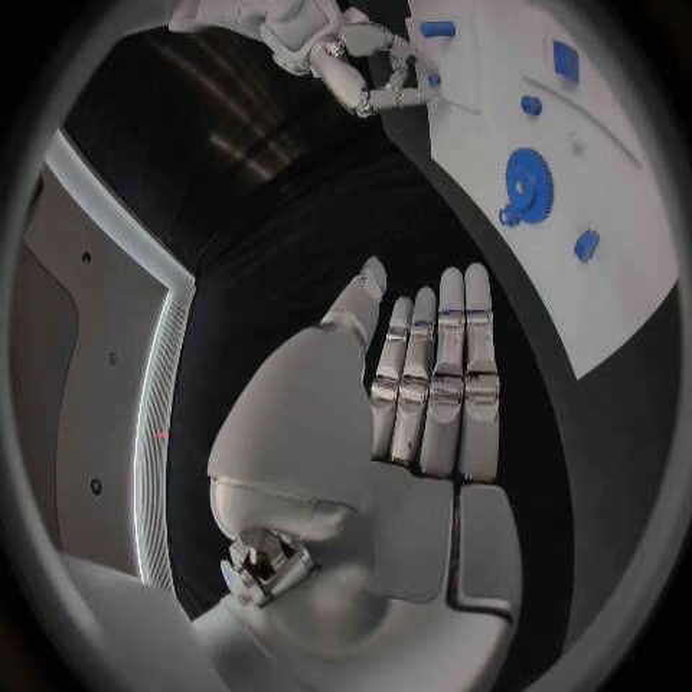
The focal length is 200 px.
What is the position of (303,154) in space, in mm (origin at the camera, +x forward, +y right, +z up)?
(1035, -310, 1019)

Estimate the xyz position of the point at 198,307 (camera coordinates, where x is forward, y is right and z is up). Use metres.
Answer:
(1.330, -1.272, 0.262)

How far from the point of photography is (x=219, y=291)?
4.107ft

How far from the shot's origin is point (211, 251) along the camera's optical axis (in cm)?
140.8

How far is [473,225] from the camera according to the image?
0.866ft

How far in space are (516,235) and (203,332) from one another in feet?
5.265

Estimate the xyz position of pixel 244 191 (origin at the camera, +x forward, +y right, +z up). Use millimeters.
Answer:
(1122, -768, 906)

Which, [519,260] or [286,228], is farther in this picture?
[286,228]

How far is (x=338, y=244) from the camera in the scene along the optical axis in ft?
3.050

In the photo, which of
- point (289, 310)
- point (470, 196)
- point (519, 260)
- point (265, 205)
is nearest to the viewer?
point (519, 260)

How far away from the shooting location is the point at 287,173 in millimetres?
1113

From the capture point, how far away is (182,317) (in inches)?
51.39

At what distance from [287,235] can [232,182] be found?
0.573 meters

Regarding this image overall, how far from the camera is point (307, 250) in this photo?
1.002m

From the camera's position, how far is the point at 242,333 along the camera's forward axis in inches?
39.04

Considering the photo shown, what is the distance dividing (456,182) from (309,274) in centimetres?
77.8

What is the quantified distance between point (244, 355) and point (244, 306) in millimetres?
278

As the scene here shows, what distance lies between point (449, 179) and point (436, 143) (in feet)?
0.193

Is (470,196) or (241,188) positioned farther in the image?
(241,188)

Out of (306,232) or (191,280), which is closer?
(306,232)

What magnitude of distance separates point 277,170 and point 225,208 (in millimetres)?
478

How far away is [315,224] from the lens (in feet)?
3.464

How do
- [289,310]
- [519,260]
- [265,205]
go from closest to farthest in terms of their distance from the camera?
[519,260] < [289,310] < [265,205]
